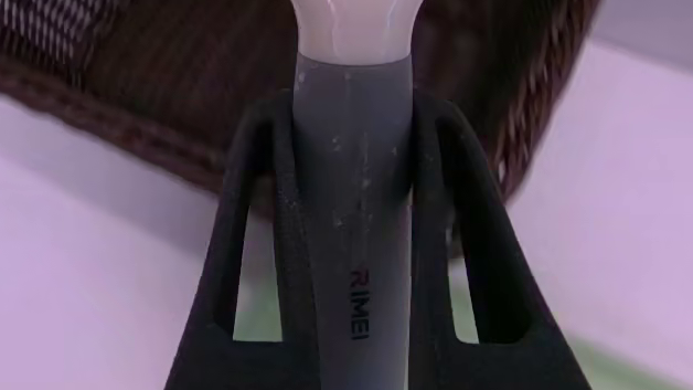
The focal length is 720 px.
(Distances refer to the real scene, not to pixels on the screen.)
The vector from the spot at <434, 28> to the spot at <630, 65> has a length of 10.9 centimeters.
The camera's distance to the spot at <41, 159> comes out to 40.9 centimeters.
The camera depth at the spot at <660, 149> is 38.2 centimeters.
